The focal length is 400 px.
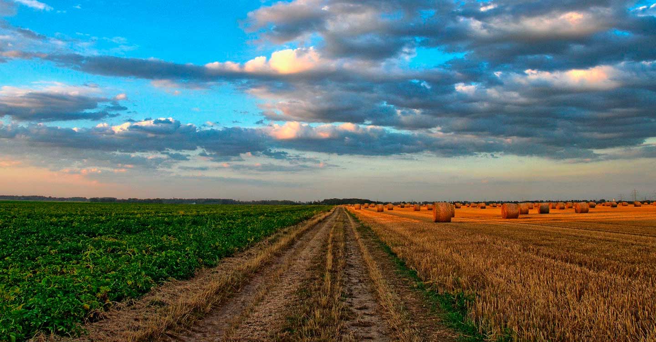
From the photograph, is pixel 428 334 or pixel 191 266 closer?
pixel 428 334

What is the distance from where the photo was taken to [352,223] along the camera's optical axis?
38.3m

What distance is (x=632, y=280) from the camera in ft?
31.6

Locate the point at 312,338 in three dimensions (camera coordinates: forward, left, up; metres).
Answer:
(6.50, 0.26, -2.74)

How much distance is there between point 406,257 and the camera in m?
14.3

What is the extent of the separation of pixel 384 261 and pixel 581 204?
5154cm

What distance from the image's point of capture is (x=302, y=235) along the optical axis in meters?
25.0

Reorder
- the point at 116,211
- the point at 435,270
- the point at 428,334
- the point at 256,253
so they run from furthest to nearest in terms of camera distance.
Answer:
the point at 116,211, the point at 256,253, the point at 435,270, the point at 428,334

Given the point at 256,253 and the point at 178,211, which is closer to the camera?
the point at 256,253

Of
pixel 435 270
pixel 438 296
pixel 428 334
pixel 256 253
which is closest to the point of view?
pixel 428 334

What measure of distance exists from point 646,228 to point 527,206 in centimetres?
2560

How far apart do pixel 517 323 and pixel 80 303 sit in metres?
8.03

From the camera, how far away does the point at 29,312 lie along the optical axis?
21.7 ft

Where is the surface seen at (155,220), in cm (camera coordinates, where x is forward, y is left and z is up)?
(3419, 1489, -426)

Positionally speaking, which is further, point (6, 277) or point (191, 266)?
point (191, 266)

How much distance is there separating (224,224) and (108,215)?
21.3m

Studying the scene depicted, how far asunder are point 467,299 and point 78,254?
1329 centimetres

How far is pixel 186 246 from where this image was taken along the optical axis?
16.0 meters

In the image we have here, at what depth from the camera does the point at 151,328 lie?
6.98m

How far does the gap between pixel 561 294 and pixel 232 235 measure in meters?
17.0

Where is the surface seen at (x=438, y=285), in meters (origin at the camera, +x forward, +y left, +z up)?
(10.02, -2.80, -2.89)

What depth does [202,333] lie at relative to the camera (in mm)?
7035

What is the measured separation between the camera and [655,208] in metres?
64.2
